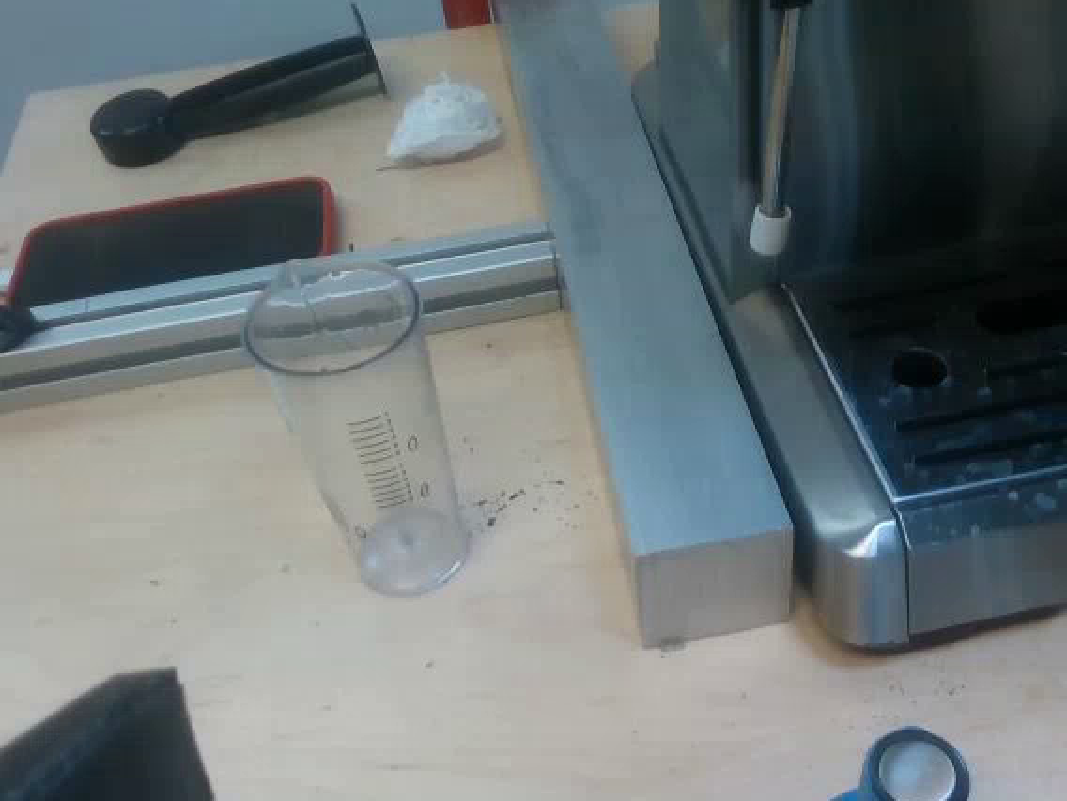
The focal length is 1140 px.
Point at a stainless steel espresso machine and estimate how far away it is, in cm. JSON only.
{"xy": [846, 542], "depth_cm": 34.5}
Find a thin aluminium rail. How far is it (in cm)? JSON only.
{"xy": [160, 324], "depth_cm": 48.2}
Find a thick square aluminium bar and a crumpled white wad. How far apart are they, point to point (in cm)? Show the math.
Thick square aluminium bar: pixel (649, 335), depth ≈ 41.6 cm
Crumpled white wad: pixel (448, 119), depth ≈ 58.7 cm
Offset in the image plane ≈ 16.4 cm
Depth offset = 58.7 − 41.6 = 17.1 cm
Distance = √(offset in the image plane² + depth offset²) = √(16.4² + 17.1²) = 23.7 cm
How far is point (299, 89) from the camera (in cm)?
62.8
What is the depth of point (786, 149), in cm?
37.2
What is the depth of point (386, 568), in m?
0.398
